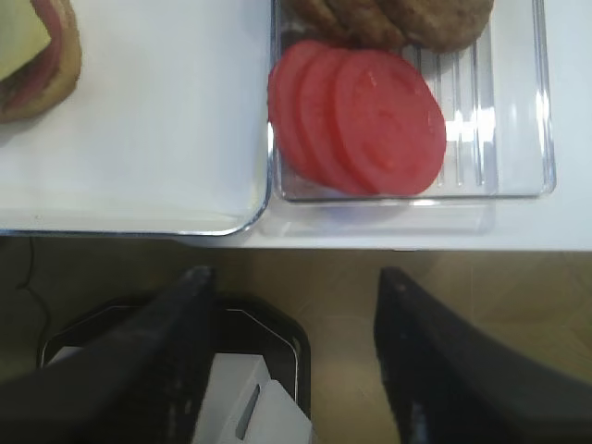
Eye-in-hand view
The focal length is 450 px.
From where this photo was taken, how far away is the floppy yellow cheese slice? Tell me briefly.

23.4 centimetres.

How far must the end effector travel sideways and vertically to aim directly at the floppy yellow cheese slice? Answer in a sentence.

It needs 14.0 centimetres to the left and 6.6 centimetres up.

